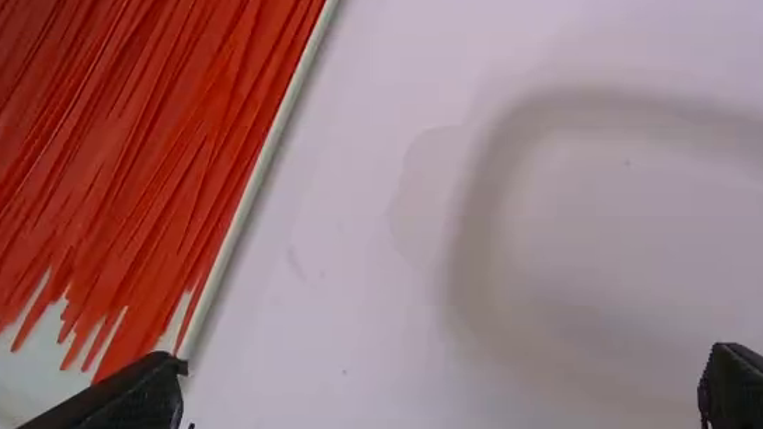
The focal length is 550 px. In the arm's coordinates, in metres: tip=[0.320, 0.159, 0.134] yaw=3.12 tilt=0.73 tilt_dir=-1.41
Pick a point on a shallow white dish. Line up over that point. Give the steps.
Shallow white dish: pixel (650, 243)
Spot straight below the gripper: (506, 346)
Offset right in the image ≈ 0.068 m
Offset up in the image ≈ 0.045 m
Image right, in the arm's axes = (cos(yaw), sin(yaw)) = (cos(3.12), sin(3.12)) = (-1.000, 0.022)
Image up, in the arm's axes = (-sin(yaw), cos(yaw)) = (-0.022, -1.000)
Move = offset right · image right + offset up · image up = 0.068 · (-1.000, 0.022) + 0.045 · (-0.022, -1.000) = (-0.069, -0.044) m
Goal = tip + move = (0.320, 0.159) + (-0.069, -0.044) = (0.251, 0.115) m
Length of the move = √((-0.069)² + (-0.044)²) = 0.082 m
Lined up before moving (within 0.02 m)? 0.082 ≥ 0.02, so no
